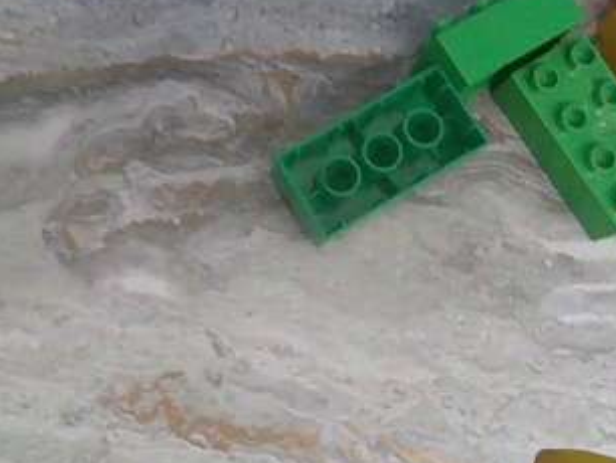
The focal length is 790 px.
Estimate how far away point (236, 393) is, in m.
0.259
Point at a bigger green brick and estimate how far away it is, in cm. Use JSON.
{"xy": [337, 178], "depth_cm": 25.9}
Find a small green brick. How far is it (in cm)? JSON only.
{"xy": [504, 29], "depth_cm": 25.4}
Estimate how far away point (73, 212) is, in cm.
26.8
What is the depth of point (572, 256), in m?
0.273
